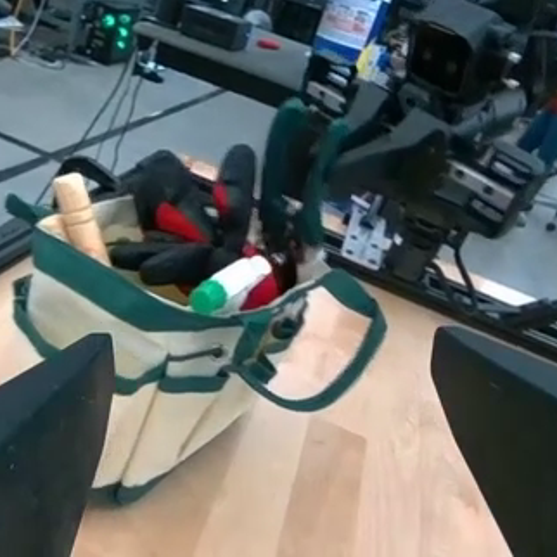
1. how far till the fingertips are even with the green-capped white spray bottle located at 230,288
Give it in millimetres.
Roughly 164 millimetres
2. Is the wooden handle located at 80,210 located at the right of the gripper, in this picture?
No
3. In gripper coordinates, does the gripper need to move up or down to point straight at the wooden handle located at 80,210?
Down
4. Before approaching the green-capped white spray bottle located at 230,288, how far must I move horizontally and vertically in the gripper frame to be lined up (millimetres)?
Left by 4 millimetres, down by 59 millimetres
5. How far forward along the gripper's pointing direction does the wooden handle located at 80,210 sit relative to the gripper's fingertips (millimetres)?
Roughly 191 millimetres
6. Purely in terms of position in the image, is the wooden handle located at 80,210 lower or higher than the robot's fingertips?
Higher
